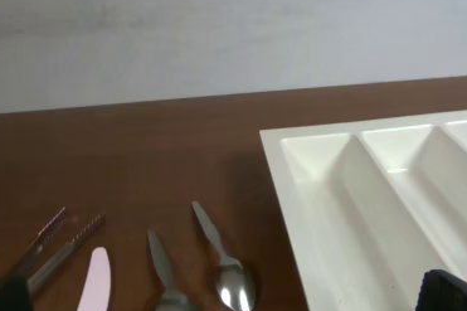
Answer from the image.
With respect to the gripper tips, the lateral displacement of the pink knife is 10 cm left.
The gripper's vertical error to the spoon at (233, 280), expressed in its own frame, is 14 cm down.
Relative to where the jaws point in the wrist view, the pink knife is 16 cm down.
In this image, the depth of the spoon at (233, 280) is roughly 30 cm.
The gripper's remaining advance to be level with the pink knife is 15 cm.
